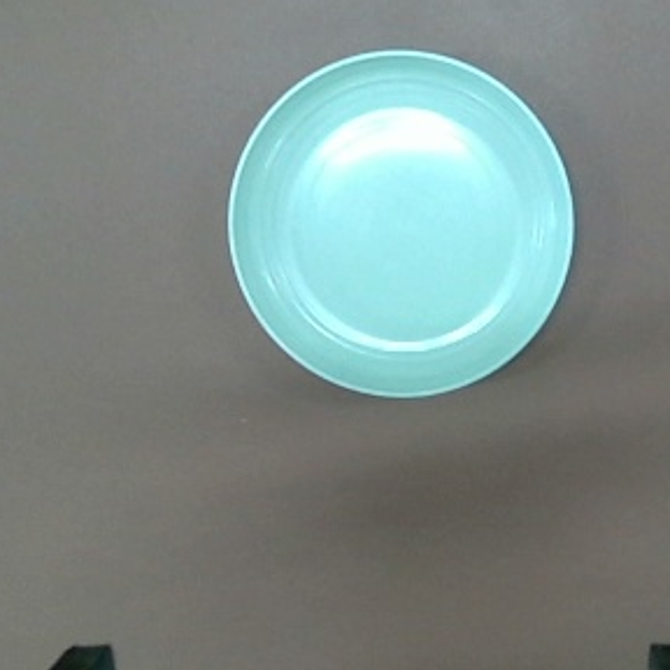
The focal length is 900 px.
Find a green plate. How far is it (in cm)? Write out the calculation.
Position in the image: (401, 210)
Opposite edges: (279, 102), (522, 345)
Span in the image = sqrt((522 - 279)^2 + (345 - 102)^2) = 344 px
Actual span: about 19.7 cm
Distance from the camera = focal length * actual span / span in the image = 900 * 19.7 / 344 = 51.5 cm
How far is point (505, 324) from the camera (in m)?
0.534
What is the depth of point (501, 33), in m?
0.521
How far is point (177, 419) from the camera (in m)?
0.566
